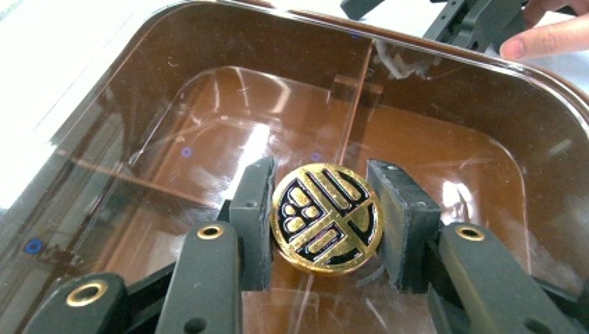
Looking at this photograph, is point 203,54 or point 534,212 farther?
point 203,54

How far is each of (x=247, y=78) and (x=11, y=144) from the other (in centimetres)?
16.6

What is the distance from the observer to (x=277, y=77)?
0.229m

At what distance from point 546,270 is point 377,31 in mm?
167

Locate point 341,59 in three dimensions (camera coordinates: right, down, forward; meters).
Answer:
(0.031, -0.071, 0.199)

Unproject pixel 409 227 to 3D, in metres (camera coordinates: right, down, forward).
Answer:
(0.029, 0.015, 0.075)

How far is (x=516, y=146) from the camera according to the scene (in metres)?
0.202

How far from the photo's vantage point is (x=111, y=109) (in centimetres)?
16.8

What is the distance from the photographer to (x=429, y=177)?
0.653ft

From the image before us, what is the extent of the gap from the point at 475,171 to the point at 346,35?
12.4cm

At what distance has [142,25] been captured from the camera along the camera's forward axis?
0.572ft

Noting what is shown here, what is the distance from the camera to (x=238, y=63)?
0.228 m

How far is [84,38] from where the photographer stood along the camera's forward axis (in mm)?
247

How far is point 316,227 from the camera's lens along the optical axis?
0.298ft

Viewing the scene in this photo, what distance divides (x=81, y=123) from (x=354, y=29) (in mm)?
158

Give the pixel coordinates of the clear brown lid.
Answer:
[209,131]

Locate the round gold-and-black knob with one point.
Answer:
[327, 217]

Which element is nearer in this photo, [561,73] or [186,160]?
[186,160]
